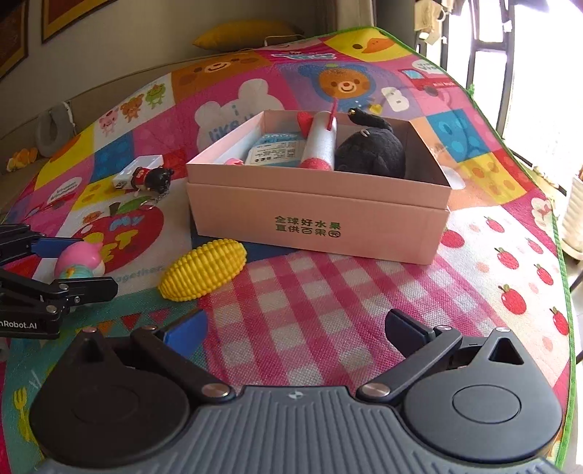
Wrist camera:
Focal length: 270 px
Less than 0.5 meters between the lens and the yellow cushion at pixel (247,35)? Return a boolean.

false

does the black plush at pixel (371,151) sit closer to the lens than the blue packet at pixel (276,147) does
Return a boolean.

true

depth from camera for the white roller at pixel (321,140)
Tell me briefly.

Close to 0.239 meters.

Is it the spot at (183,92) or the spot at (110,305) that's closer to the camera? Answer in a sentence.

The spot at (110,305) is closer to the camera.

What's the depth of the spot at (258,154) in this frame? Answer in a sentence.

Its depth is about 0.269 meters.

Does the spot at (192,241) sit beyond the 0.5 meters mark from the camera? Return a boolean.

false

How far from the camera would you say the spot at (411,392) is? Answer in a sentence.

The camera is 0.053 meters from the spot at (411,392).

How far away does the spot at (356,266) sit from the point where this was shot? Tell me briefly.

0.199 meters.

